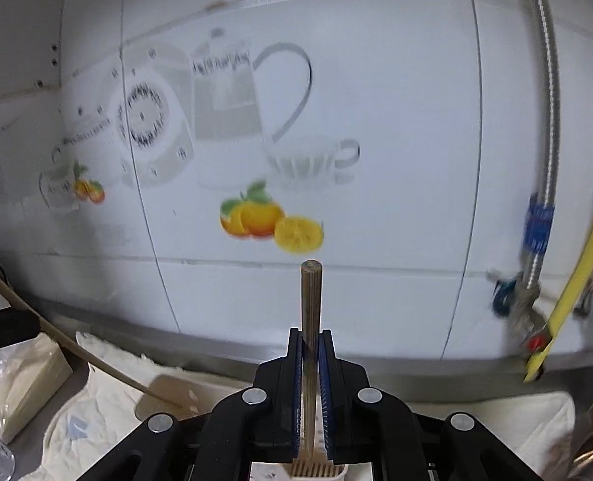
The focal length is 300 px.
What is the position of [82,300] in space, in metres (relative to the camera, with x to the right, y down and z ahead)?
(-0.371, 0.095, 0.417)

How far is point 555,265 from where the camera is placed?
21.6 centimetres

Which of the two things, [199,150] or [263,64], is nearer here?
[263,64]

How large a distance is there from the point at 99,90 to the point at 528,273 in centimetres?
46.5

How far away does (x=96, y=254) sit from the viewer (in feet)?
1.173

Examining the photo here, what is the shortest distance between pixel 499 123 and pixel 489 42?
0.070 metres

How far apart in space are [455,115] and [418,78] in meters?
0.040

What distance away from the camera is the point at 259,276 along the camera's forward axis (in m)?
0.303

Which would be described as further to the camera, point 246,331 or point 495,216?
point 246,331

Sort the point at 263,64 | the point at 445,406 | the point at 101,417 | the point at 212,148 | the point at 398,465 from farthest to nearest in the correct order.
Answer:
1. the point at 101,417
2. the point at 445,406
3. the point at 212,148
4. the point at 263,64
5. the point at 398,465

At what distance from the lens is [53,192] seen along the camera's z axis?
1.095 feet

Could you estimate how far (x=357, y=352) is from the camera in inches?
12.37

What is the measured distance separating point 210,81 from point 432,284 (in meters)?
0.274

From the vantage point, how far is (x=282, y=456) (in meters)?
0.062

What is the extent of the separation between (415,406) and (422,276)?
161 mm

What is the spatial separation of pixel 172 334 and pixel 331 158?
0.303 meters

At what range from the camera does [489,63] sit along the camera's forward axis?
0.170 m

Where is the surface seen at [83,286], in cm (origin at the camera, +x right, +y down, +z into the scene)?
(-35.0, 6.8, 40.0)

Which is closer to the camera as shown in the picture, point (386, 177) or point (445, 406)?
point (386, 177)

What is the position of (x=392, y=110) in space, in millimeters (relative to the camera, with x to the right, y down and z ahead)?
(73, -102, 210)

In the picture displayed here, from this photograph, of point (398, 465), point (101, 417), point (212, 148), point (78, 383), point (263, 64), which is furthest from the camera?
point (78, 383)

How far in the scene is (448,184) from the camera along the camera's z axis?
222 millimetres

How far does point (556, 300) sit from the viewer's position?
22.8 centimetres
